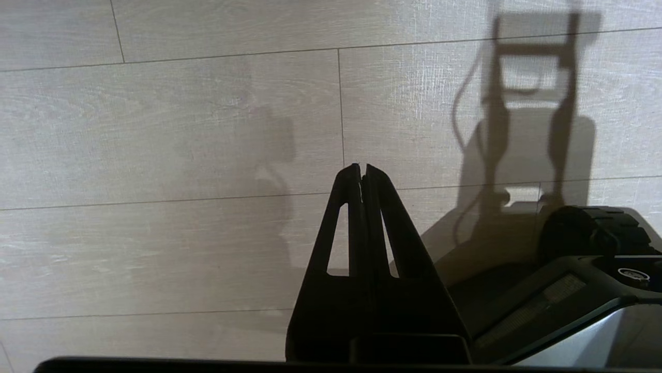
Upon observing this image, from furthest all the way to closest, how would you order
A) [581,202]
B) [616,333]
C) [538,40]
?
[581,202] > [538,40] > [616,333]

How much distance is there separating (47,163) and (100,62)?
176 millimetres

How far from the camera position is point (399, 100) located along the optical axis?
45.4 centimetres

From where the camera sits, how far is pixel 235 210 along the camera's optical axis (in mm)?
508

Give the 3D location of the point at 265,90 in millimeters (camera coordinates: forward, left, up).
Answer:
(455, 89, 134)

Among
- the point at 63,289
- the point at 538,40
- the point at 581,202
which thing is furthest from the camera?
the point at 63,289

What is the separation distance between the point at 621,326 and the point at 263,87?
17.60 inches

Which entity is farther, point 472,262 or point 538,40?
point 472,262

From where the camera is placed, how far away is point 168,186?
1.636 ft

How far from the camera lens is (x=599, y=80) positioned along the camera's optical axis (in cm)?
44.0

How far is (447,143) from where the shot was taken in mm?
470

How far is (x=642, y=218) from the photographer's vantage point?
1.620 feet

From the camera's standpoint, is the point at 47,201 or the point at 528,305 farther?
the point at 47,201

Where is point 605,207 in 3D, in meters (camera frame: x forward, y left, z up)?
(0.429, -0.353, -0.023)

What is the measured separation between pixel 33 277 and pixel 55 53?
367 millimetres

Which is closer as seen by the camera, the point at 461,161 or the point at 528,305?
the point at 528,305

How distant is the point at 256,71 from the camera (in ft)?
1.470

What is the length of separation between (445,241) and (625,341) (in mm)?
258

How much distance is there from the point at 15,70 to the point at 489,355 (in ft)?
2.203

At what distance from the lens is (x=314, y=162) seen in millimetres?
483

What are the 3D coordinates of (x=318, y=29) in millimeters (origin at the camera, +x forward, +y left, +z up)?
(431, 16, 205)

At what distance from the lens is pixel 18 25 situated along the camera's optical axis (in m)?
0.438

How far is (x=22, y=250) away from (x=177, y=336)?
11.11 inches
